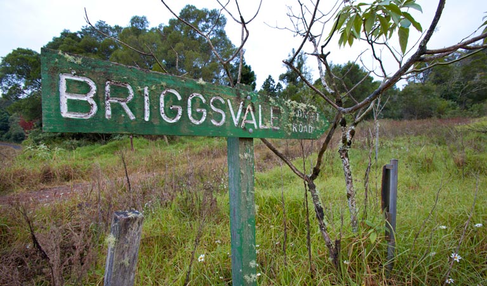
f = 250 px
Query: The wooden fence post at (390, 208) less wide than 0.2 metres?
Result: yes
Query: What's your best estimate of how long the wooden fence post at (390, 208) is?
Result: 0.95 metres
